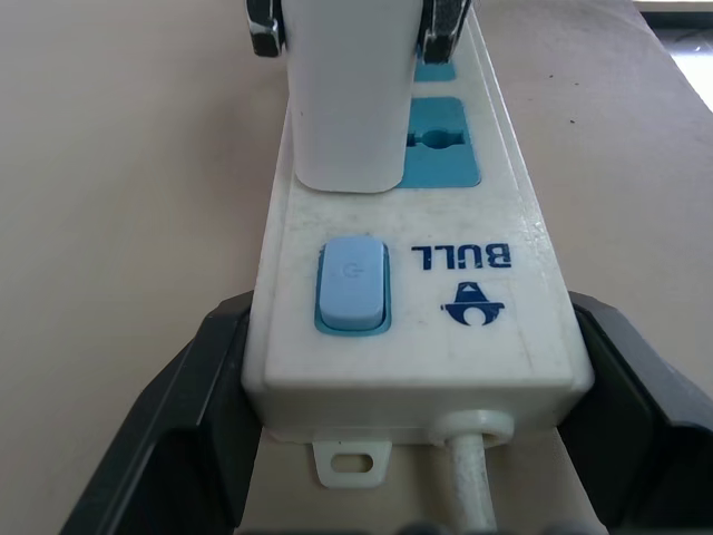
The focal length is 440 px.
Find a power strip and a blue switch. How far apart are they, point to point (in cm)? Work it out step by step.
Power strip: at (507, 333), depth ≈ 7.4 cm
Blue switch: at (351, 287), depth ≈ 7.6 cm
Offset across the image ≈ 2.7 cm
Depth offset = 7.6 − 7.4 = 0.2 cm
Distance = √(offset across the image² + depth offset²) = √(2.7² + 0.2²) = 2.7 cm
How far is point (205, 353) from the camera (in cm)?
7.0
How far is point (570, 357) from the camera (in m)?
0.070
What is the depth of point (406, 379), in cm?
7.0
